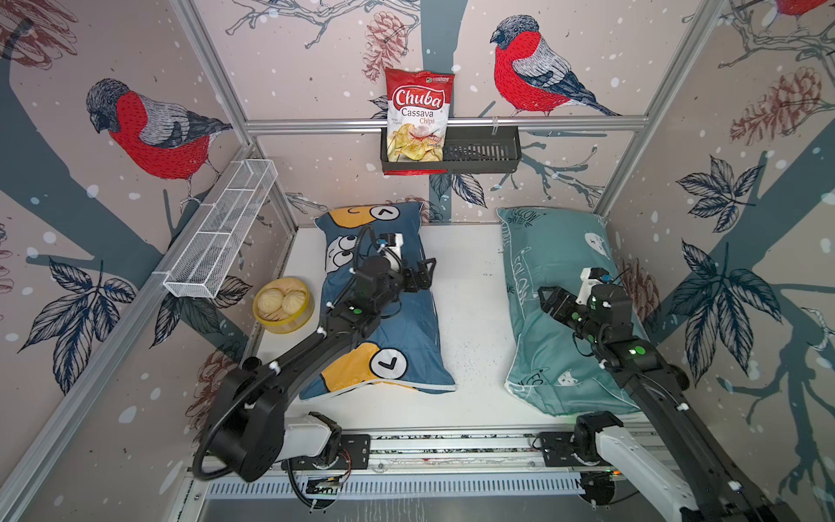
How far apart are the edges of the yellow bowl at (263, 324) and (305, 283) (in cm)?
16.8
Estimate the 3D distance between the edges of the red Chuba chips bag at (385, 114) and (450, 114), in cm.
17.8
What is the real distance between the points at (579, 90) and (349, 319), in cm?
88.5
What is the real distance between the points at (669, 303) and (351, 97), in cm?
107.3
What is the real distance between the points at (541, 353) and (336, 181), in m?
0.866
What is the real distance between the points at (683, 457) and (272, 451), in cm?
57.7
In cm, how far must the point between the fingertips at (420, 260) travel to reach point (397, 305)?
14.3
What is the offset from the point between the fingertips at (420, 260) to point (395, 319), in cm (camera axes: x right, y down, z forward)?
-5.4, 13.3, -8.6
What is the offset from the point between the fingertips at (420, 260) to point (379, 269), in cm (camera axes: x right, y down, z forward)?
-7.6, 1.2, -19.7
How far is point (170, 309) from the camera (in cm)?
70.1
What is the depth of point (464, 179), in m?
1.144
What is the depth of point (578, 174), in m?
1.108
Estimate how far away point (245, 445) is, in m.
0.409
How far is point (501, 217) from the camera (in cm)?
118.6
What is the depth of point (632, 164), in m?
1.037
